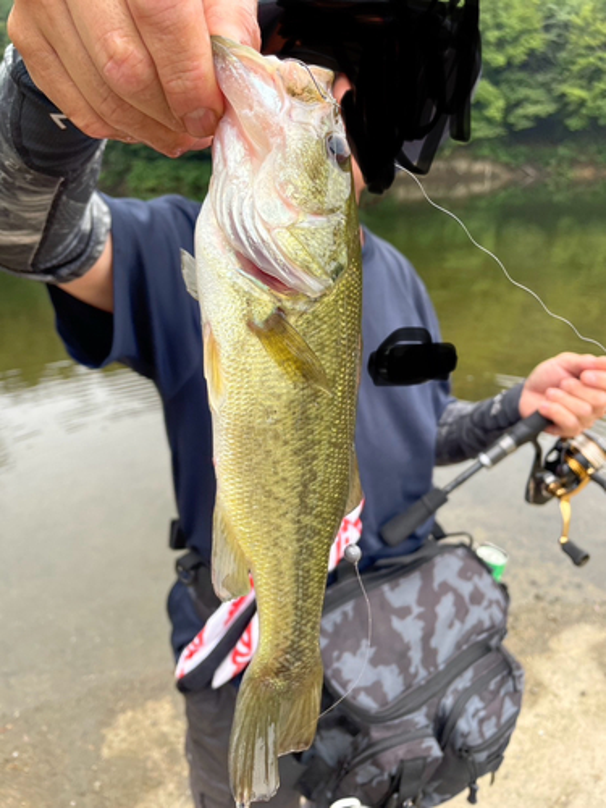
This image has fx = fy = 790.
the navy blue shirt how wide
53.0 cm

